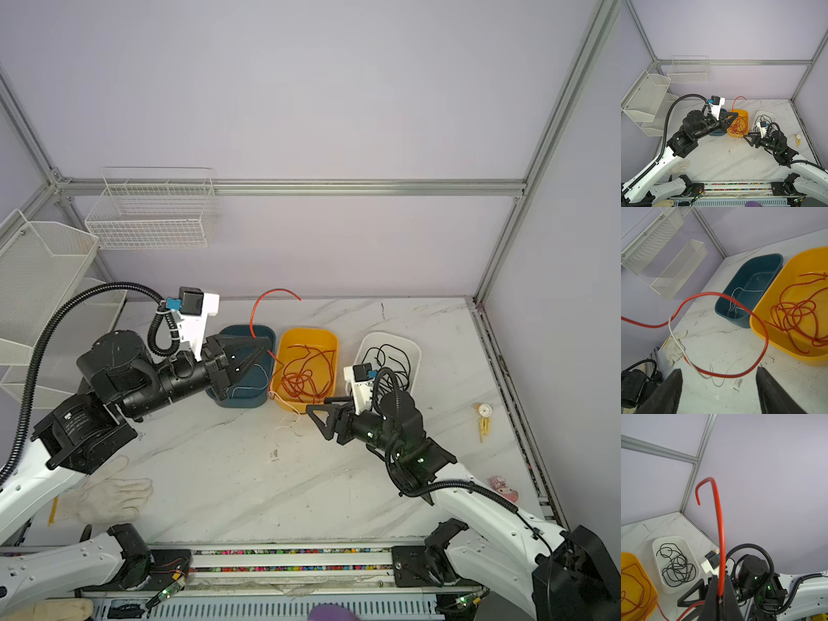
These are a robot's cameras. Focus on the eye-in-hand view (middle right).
- the yellow bin located at 822,359 offset from gripper (L/R): 14.5 centimetres to the right
